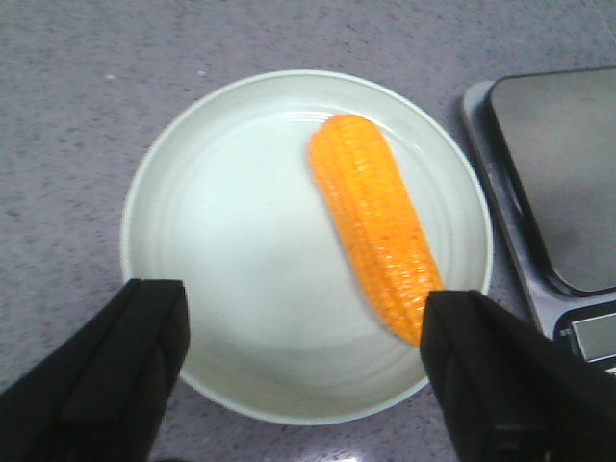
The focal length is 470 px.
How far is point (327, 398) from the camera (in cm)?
22.8
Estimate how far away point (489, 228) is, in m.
0.267
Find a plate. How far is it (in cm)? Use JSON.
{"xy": [225, 211], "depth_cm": 27.5}
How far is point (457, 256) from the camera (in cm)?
27.5
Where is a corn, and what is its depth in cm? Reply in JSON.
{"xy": [356, 173], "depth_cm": 25.4}
